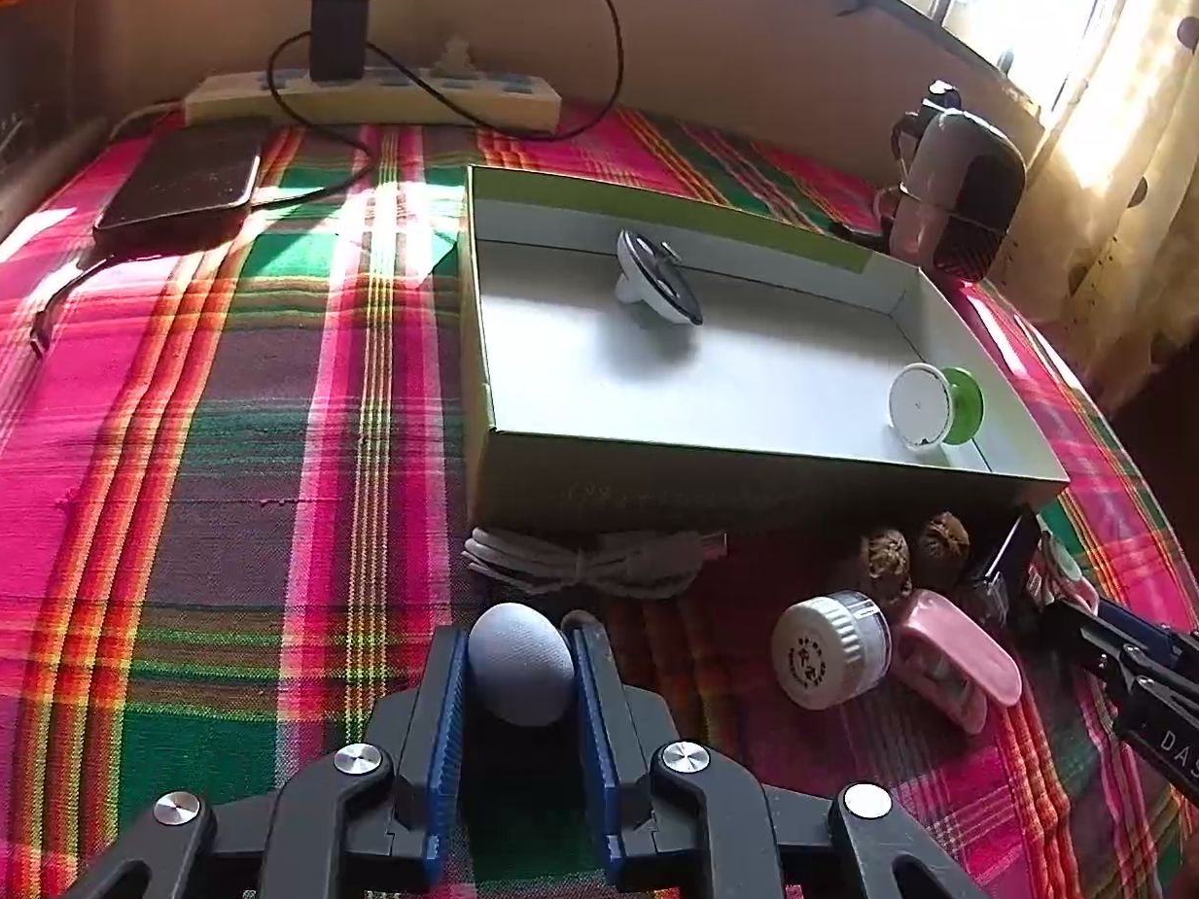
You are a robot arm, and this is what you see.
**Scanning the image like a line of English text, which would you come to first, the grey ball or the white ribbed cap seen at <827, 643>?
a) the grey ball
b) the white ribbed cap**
a

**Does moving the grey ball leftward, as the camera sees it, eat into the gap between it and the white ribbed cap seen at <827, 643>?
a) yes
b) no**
b

